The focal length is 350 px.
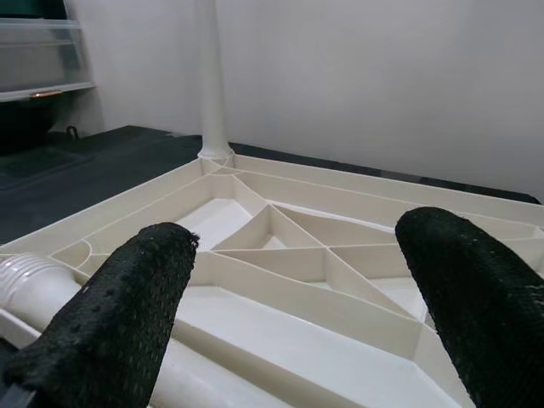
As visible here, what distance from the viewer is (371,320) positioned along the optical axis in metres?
0.227

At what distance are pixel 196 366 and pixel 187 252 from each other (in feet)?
0.368

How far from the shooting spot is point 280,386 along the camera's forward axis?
0.608ft

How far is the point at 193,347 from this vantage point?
214mm

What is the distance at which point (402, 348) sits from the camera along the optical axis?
21.8 cm

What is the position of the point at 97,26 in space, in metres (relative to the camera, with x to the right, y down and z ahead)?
(-0.403, -0.394, 0.775)

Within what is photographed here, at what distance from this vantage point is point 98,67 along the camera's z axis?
0.816 m

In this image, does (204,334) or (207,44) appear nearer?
(204,334)

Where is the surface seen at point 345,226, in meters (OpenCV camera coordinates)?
(0.065, 0.023, 0.324)

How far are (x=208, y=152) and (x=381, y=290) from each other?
0.331 meters

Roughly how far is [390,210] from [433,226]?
0.297m

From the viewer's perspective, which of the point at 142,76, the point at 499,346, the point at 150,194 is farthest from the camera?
the point at 142,76

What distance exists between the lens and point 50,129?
0.850m

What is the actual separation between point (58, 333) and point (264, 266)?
0.228 metres

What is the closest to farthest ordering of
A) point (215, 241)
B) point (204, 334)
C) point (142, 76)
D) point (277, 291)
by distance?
point (204, 334)
point (277, 291)
point (215, 241)
point (142, 76)

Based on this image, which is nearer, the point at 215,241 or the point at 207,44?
the point at 215,241

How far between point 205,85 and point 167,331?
43.0 centimetres

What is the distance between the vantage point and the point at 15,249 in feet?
0.968

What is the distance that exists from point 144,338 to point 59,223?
0.311m

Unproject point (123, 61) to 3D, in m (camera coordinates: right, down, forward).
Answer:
(-0.344, -0.316, 0.777)

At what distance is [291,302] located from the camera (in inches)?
9.91

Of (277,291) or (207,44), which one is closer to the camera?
(277,291)

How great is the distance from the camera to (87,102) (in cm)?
87.0
